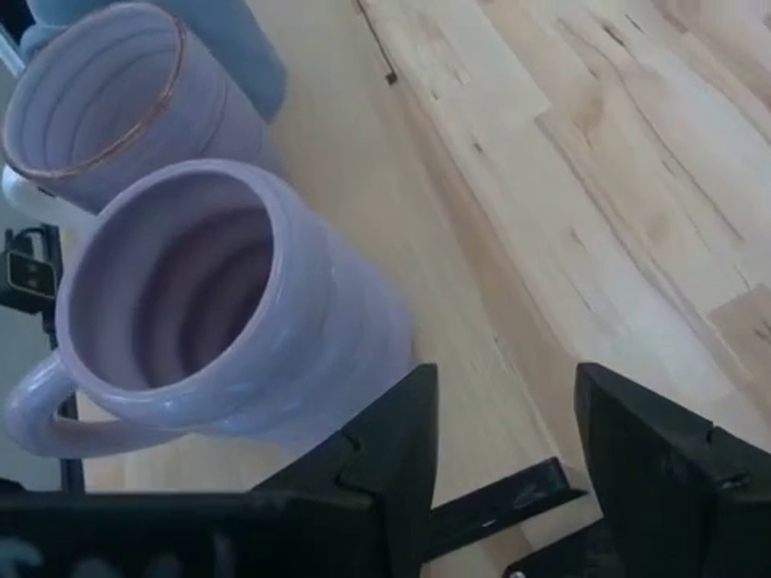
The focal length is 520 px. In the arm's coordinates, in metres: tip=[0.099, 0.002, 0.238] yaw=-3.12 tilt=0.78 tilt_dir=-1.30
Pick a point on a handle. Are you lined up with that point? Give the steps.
Handle: at (44, 207)
Going straight down, the gripper lands at: (568, 464)
Gap right in the picture ≈ -0.214 m
Gap up in the picture ≈ 0.098 m
Picture right, in the arm's axes = (cos(yaw), sin(yaw)) = (cos(-3.12), sin(-3.12)) = (-1.000, -0.022)
Picture up, in the arm's axes = (-sin(yaw), cos(yaw)) = (0.022, -1.000)
Move = gap right × picture right + gap up × picture up = -0.214 × (-1.000, -0.022) + 0.098 × (0.022, -1.000) = (0.216, -0.093) m
Target = tip + move = (0.099, 0.002) + (0.216, -0.093) = (0.315, -0.091) m
Distance to move = √(0.216² + (-0.093)²) = 0.235 m
Lined up (within 0.02 m)? 0.235 ≥ 0.02, so no
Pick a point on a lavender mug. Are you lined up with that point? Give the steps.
Lavender mug: at (129, 105)
Going straight down, the gripper lands at: (568, 464)
Gap right in the picture ≈ -0.176 m
Gap up in the picture ≈ 0.144 m
Picture right, in the arm's axes = (cos(yaw), sin(yaw)) = (cos(-3.12), sin(-3.12)) = (-1.000, -0.022)
Picture up, in the arm's axes = (-sin(yaw), cos(yaw)) = (0.022, -1.000)
Move = gap right × picture right + gap up × picture up = -0.176 × (-1.000, -0.022) + 0.144 × (0.022, -1.000) = (0.179, -0.140) m
Target = tip + move = (0.099, 0.002) + (0.179, -0.140) = (0.278, -0.138) m
Distance to move = √(0.179² + (-0.140)²) = 0.227 m
Lined up (within 0.02 m)? 0.227 ≥ 0.02, so no
